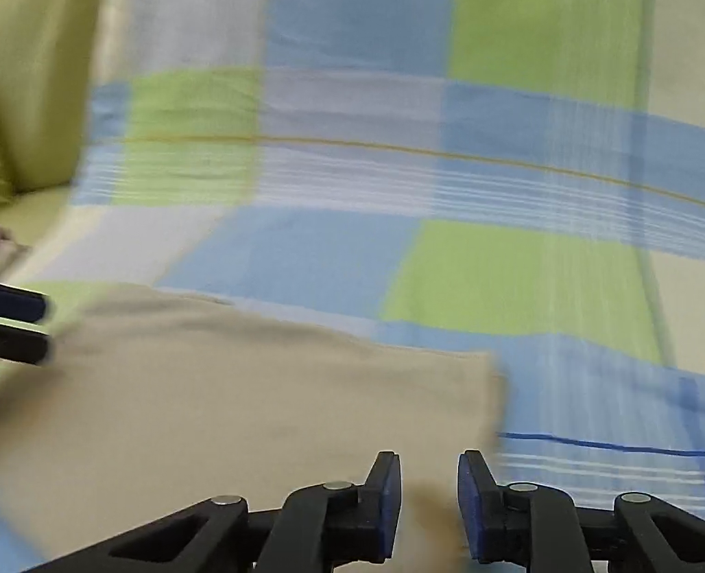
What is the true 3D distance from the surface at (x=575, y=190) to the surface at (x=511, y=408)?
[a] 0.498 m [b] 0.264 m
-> [b] 0.264 m
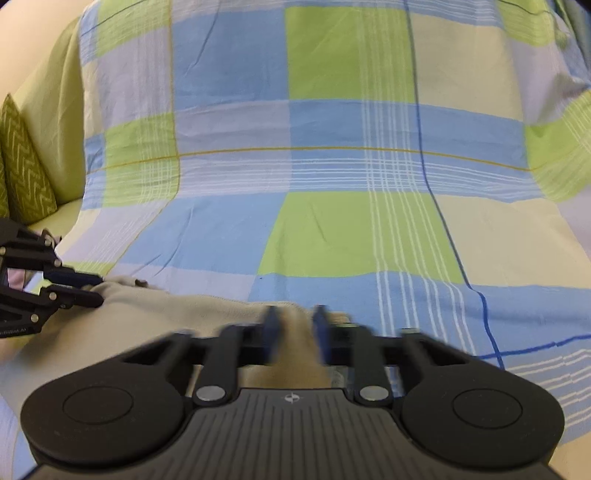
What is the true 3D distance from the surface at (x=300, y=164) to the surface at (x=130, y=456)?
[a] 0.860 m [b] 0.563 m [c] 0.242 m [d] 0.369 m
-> [d] 0.369 m
